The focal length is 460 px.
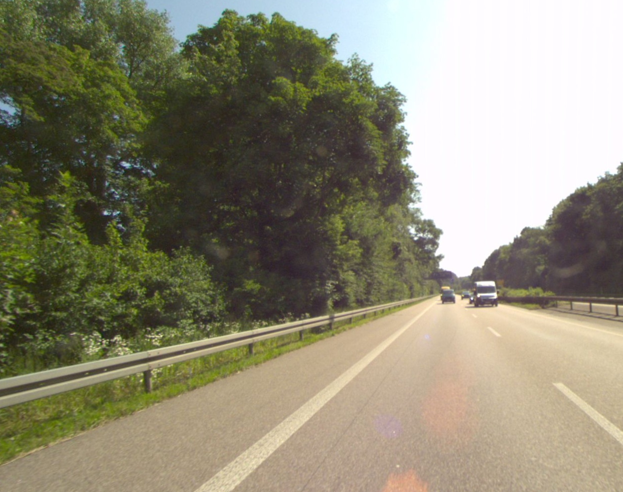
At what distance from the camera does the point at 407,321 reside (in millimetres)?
25240

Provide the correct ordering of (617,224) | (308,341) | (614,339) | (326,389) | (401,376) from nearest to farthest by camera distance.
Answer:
(326,389) < (401,376) < (614,339) < (308,341) < (617,224)

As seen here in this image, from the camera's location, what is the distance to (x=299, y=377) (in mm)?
9652

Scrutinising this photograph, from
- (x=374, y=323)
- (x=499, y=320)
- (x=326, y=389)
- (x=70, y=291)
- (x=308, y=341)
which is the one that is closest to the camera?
(x=326, y=389)

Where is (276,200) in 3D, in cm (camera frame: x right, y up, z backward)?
(-122, 193, -2205)

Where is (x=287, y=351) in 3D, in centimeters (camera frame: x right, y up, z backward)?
(-56, -308, -1370)

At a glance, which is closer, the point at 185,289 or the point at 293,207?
the point at 185,289

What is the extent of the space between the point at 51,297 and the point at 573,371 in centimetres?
948

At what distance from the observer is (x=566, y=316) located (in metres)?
22.4

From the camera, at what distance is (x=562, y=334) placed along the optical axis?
45.7 ft

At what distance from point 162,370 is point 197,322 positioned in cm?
490

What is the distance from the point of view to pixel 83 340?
9.67m

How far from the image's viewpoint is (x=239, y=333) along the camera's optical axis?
13.8 m

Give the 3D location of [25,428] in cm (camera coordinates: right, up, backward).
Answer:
(-355, -243, -711)

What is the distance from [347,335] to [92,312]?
34.5ft

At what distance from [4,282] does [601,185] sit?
231 feet

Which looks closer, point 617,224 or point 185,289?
point 185,289

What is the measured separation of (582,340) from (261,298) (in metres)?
10.5

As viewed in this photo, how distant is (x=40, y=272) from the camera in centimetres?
934

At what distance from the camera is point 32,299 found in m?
9.37

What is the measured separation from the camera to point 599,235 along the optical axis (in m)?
65.1

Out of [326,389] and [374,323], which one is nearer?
[326,389]

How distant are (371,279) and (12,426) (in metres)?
29.0
